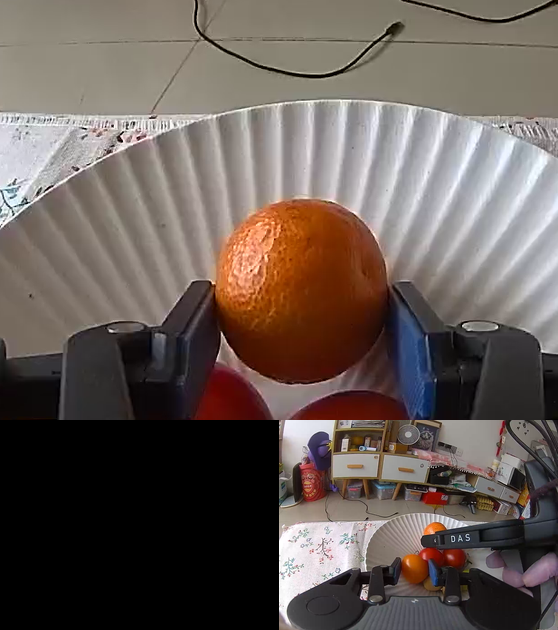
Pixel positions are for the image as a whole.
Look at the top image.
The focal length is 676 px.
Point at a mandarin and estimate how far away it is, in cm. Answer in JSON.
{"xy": [301, 290], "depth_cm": 12.2}
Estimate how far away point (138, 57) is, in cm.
92.4
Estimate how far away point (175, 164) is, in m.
0.196
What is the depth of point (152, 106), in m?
0.839
